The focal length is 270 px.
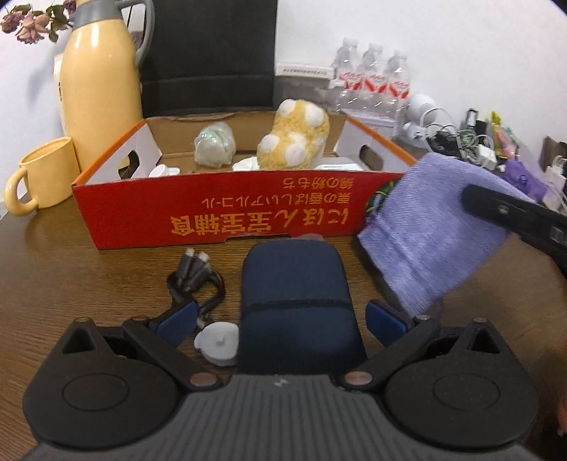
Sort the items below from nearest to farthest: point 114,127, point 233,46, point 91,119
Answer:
1. point 91,119
2. point 114,127
3. point 233,46

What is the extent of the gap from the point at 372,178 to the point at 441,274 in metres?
0.096

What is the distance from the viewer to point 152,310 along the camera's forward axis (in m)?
0.167

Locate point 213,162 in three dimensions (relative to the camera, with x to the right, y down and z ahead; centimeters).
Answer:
(-9.0, -9.9, 33.5)

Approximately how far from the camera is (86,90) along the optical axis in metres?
0.253

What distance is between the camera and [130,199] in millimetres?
182

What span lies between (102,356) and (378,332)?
0.119 m

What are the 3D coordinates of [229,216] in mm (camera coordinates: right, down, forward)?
(-42, -17, 209)

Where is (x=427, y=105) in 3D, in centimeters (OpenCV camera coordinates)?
(33.8, -30.3, 49.0)

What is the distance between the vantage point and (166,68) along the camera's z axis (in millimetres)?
380

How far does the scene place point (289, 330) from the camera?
124mm

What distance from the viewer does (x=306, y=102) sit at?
0.830 feet

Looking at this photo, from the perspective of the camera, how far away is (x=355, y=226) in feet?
0.787

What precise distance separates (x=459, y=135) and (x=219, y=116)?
0.597 m

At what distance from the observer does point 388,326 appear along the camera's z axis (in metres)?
0.111

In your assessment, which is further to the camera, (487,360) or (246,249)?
(246,249)

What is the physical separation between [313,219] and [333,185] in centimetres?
3.6

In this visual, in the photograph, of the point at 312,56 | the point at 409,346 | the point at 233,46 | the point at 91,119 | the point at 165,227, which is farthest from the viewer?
the point at 312,56

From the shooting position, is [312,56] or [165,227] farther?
[312,56]

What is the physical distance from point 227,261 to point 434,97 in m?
0.676

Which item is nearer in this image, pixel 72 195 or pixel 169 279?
pixel 169 279

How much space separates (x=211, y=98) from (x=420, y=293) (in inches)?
17.80

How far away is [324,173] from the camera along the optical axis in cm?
19.7
